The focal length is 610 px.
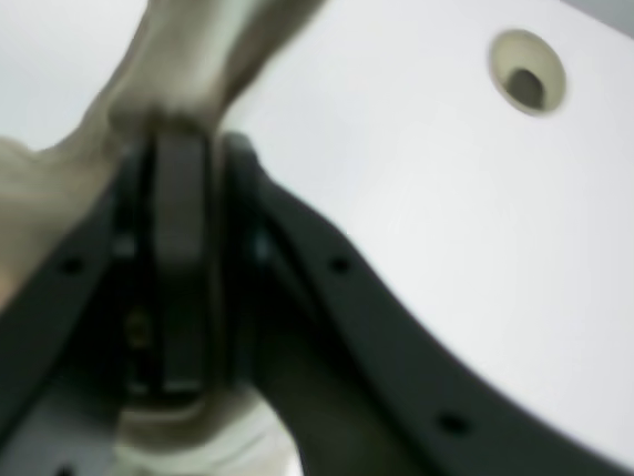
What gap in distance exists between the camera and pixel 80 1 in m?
0.300

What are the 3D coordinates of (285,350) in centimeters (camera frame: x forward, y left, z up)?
(8.9, 0.5, -1.6)

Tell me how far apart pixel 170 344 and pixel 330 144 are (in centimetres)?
26.4

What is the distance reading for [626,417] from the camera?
0.389m

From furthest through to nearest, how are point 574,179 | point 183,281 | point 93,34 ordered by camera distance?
point 574,179 > point 93,34 > point 183,281

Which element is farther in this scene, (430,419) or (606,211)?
(606,211)

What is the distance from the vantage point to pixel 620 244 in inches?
16.59

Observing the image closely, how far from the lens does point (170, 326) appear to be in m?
0.094

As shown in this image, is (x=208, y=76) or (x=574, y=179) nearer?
(x=208, y=76)

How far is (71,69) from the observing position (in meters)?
0.290

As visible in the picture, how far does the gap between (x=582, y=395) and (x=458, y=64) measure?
20.8 cm

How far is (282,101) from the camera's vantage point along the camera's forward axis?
34.1 centimetres

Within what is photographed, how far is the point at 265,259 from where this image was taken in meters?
0.092

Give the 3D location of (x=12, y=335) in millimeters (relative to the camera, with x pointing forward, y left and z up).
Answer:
(66, 35, -12)

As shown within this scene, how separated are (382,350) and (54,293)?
4.1 cm

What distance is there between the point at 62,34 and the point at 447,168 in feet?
0.760

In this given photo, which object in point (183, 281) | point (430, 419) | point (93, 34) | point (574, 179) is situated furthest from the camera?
point (574, 179)

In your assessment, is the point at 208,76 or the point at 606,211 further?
the point at 606,211

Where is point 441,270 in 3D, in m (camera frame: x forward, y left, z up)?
(0.360, -0.067, -0.017)

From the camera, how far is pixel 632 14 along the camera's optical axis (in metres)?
0.543

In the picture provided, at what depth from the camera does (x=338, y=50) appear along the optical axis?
0.365 metres

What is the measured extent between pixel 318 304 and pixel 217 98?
5.7 cm
